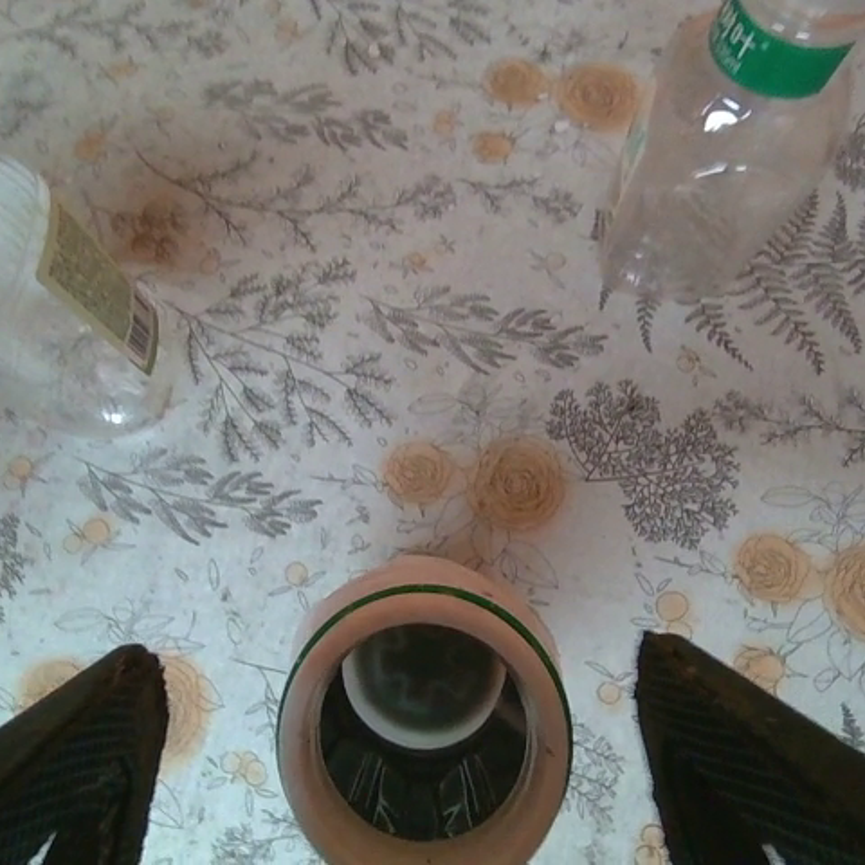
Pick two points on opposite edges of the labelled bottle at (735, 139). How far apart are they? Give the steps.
Real span ≈ 6.2 cm
Edges: (641, 106), (824, 172)
Span in the image = sqrt((824 - 641)^2 + (172 - 106)^2) = 195 px
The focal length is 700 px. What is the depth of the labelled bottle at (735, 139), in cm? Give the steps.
Distance = focal length * real span / span in the image = 700 * 6.2 / 195 = 22.3 cm
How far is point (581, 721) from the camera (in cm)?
26.8
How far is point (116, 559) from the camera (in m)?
0.295
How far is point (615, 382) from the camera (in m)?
0.301
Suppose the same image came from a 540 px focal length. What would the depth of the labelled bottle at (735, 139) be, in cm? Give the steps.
Distance = focal length * real span / span in the image = 540 * 6.2 / 195 = 17.2 cm
